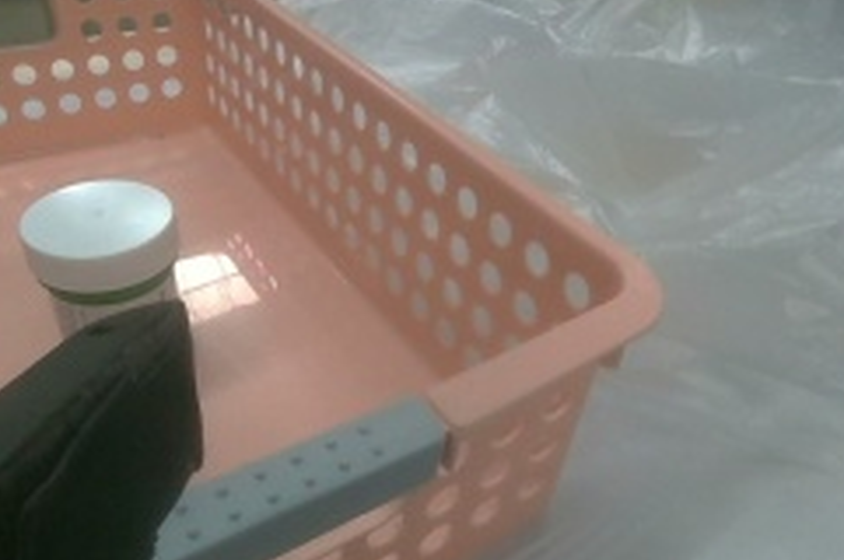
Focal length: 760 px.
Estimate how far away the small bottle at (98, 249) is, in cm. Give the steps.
Physical span ~ 3.9 cm
Endpoints: (32, 272), (174, 223)
Span in pixels = sqrt((174 - 32)**2 + (272 - 223)**2) = 150 px
Distance from the camera = focal length * physical span / span in pixels = 760 * 3.9 / 150 = 19.8 cm
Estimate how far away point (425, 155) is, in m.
0.225
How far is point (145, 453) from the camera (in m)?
0.075
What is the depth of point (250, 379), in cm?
24.6
